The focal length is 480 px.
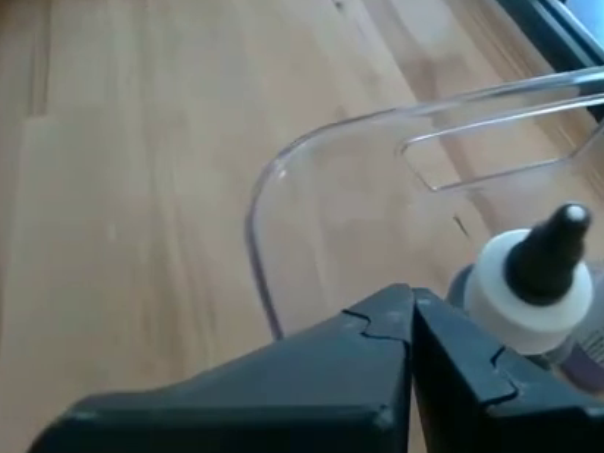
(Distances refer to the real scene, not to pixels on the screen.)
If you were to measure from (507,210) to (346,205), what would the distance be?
0.269 ft

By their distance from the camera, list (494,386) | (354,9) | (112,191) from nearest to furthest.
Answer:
(494,386) → (112,191) → (354,9)

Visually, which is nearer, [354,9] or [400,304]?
[400,304]

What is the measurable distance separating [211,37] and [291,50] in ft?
0.182

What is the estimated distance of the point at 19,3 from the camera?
14.32 inches

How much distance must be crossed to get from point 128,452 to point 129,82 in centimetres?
30.2

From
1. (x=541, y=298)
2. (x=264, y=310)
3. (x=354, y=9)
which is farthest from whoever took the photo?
(x=354, y=9)

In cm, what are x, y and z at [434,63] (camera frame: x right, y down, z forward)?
(8.5, -10.4, 29.5)

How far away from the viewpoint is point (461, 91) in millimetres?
279

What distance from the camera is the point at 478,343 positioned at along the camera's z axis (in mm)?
72

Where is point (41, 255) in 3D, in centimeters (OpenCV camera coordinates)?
(-12.0, 1.4, 24.1)

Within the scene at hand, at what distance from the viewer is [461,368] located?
6.5cm

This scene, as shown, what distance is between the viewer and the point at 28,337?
0.218 m

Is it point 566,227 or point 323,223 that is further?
point 323,223

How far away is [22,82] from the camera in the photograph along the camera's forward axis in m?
0.314

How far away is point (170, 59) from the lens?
0.317 m

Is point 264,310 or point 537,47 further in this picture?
point 537,47

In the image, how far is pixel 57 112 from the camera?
297mm

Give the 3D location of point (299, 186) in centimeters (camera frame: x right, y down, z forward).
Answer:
(0.0, -2.0, 24.9)

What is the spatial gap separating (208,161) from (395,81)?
0.401 ft

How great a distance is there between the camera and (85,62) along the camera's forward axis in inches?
12.62

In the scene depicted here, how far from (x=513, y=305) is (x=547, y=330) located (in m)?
0.011
